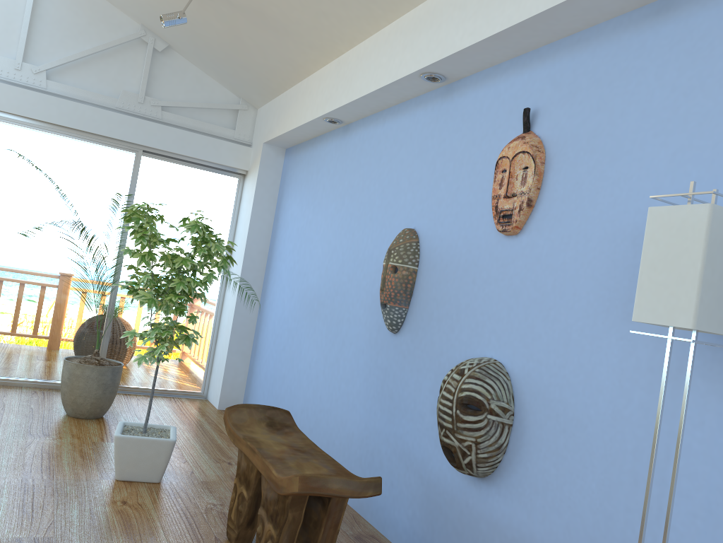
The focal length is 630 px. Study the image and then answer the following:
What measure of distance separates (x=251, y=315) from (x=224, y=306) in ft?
1.21

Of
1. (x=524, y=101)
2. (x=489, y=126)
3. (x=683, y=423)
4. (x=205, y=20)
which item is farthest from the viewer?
(x=205, y=20)

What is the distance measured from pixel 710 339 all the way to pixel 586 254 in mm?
532

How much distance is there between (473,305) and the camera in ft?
8.64

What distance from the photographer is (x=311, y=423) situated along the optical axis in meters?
3.90

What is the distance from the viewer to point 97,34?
4922mm

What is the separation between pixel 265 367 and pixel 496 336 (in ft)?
8.84

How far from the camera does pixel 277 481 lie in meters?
2.20

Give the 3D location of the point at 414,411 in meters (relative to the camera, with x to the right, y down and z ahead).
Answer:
(0.25, 0.65, 2.90)

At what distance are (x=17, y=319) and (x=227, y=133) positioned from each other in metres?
2.21

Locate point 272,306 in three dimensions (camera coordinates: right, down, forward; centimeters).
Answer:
(-70, 27, 490)

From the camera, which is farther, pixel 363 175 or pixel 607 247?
pixel 363 175

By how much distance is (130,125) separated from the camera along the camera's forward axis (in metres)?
4.97

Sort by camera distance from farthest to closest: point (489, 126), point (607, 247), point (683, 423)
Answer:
point (489, 126), point (607, 247), point (683, 423)

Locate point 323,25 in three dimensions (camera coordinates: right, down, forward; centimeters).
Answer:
(-23, -145, 368)

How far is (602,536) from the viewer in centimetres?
189

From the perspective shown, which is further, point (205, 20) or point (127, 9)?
point (127, 9)

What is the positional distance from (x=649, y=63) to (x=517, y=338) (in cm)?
104

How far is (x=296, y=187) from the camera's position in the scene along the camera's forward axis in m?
4.84

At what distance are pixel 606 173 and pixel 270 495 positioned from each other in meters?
1.66

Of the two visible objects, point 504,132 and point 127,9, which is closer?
point 504,132

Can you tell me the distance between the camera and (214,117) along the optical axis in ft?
17.6

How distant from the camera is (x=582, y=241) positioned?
215 centimetres
